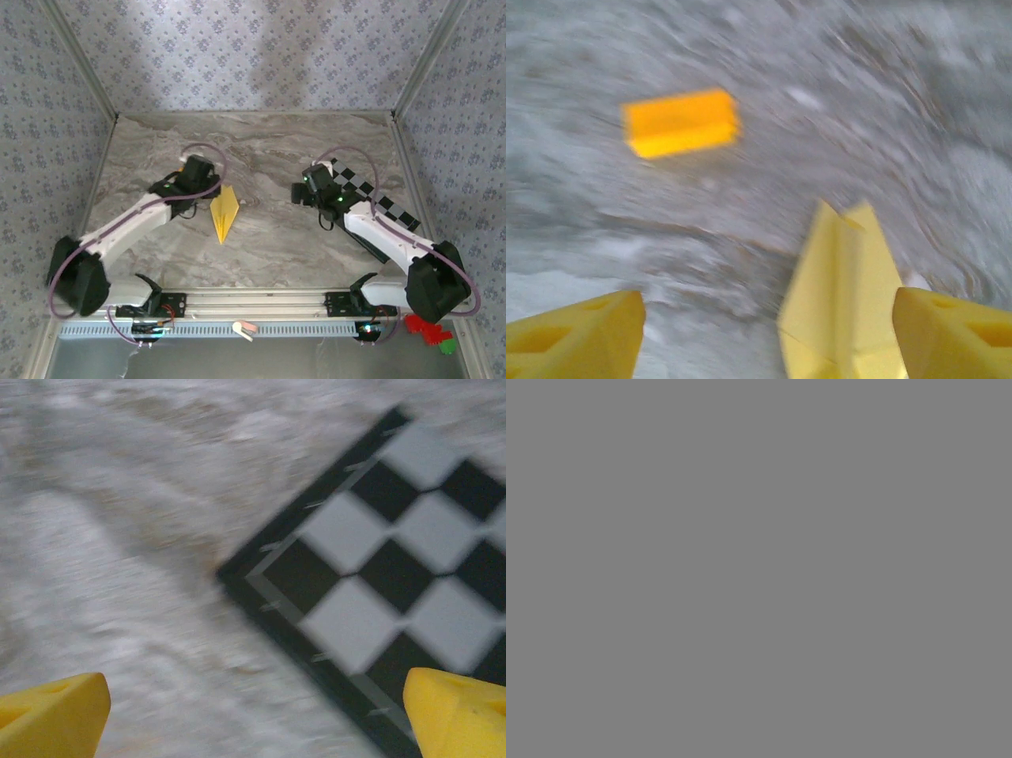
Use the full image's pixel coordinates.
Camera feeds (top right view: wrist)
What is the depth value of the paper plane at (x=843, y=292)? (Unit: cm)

around 22.8 cm

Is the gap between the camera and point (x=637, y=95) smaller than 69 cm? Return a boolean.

true

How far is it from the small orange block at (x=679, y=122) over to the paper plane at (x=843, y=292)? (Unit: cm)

around 17.4 cm

